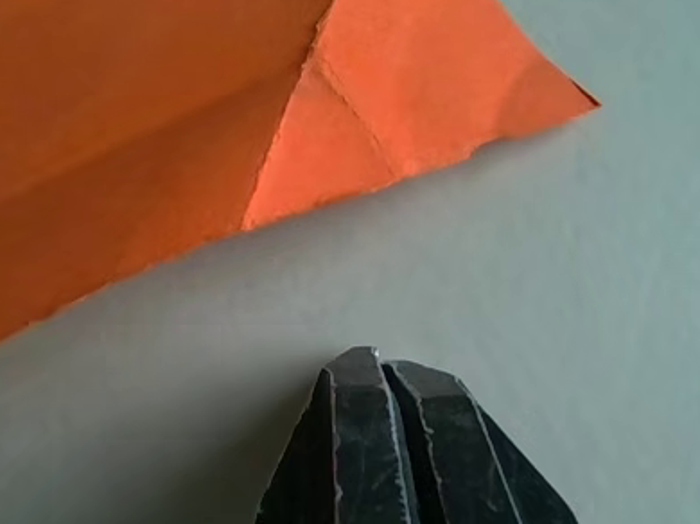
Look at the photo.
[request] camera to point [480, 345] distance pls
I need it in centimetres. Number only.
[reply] 10.9
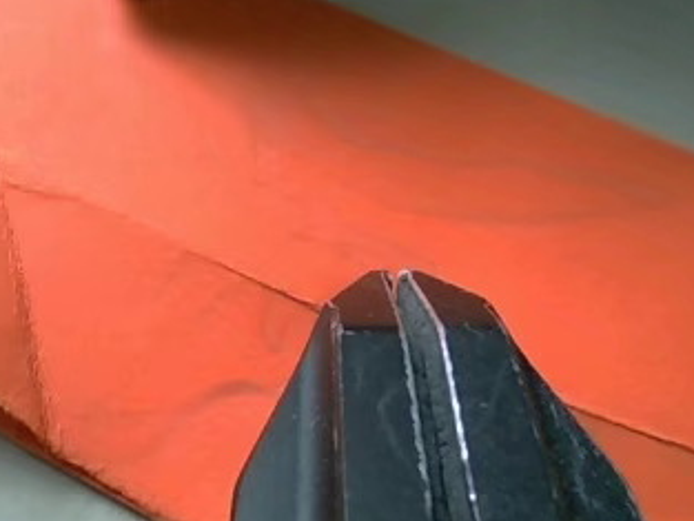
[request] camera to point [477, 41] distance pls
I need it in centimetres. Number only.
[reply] 12.4
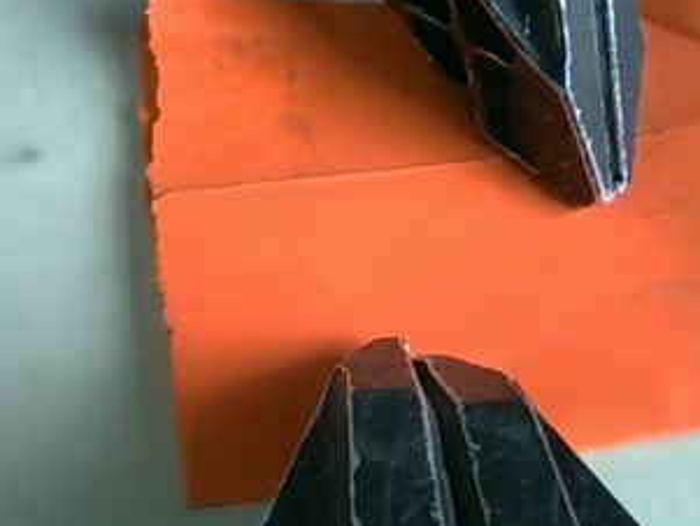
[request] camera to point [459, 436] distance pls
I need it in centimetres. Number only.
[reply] 7.4
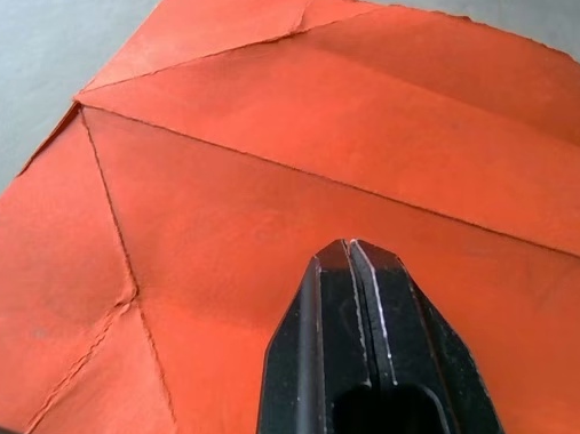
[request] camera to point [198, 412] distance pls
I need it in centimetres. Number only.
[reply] 8.2
